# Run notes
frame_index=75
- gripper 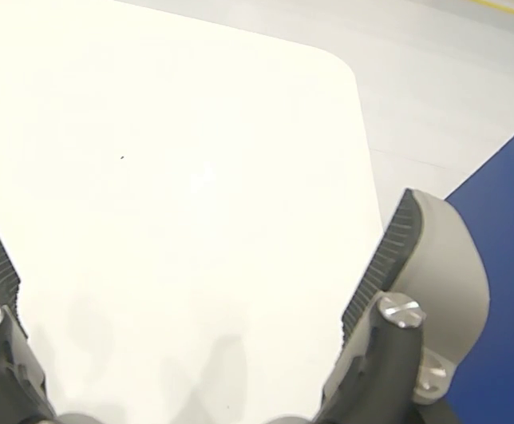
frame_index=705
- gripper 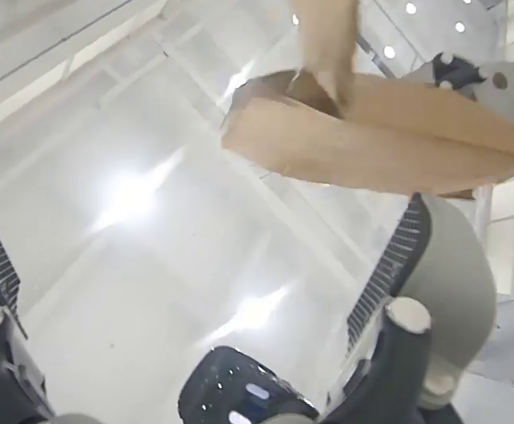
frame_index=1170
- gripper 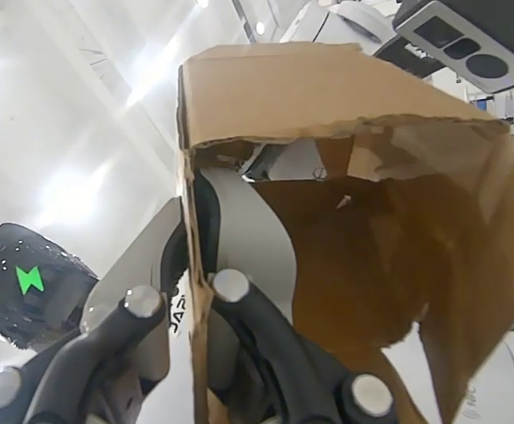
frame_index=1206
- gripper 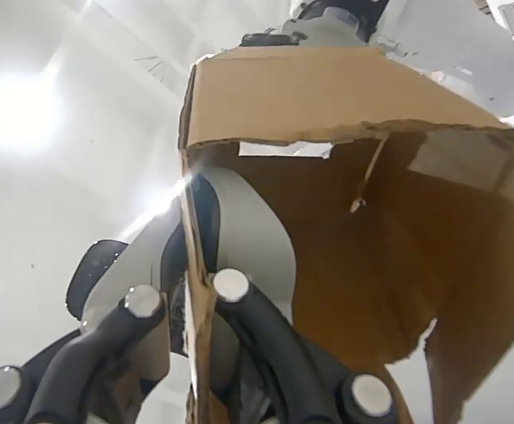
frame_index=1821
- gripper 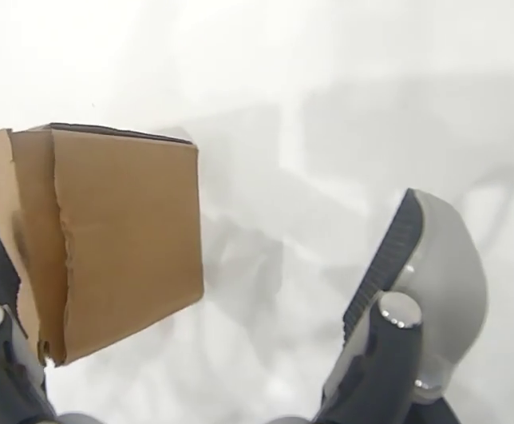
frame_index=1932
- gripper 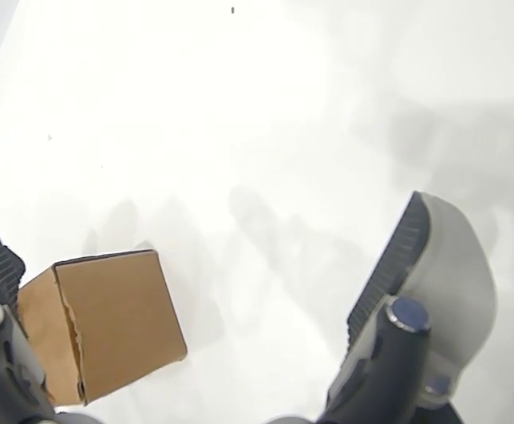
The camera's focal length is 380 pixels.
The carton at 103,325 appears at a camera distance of 227 mm.
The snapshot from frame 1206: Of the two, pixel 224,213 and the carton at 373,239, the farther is the carton at 373,239.
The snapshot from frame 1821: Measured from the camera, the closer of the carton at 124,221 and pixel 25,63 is the carton at 124,221.
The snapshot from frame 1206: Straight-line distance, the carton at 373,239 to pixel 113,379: 135 mm.
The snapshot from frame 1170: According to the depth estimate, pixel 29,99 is 3653 mm from the camera.
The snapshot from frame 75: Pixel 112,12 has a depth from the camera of 435 mm.
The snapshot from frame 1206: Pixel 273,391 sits 71 mm from the camera.
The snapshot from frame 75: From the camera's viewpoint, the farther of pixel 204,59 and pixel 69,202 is pixel 204,59.
